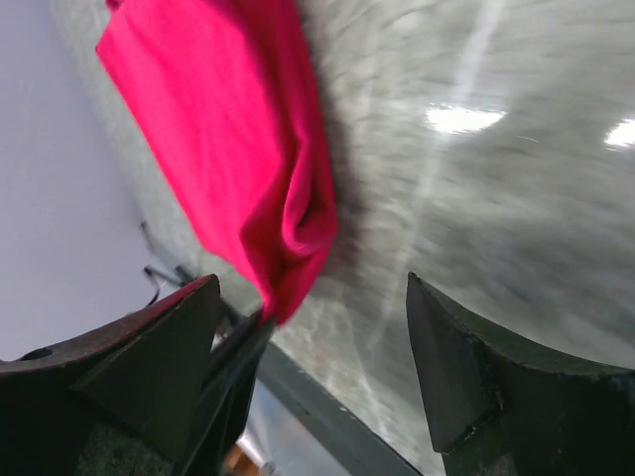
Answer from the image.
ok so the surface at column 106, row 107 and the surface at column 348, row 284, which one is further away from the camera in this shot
Checking the surface at column 106, row 107 against the surface at column 348, row 284, the farther from the camera turns out to be the surface at column 106, row 107.

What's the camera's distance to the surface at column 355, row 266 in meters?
In camera coordinates, the surface at column 355, row 266 has a depth of 0.23 metres.

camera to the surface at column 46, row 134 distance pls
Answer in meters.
From the lens, the surface at column 46, row 134 is about 0.63 metres away.

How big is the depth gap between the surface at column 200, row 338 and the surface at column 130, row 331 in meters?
Relative to the camera, the surface at column 200, row 338 is deeper than the surface at column 130, row 331 by 0.04 metres.

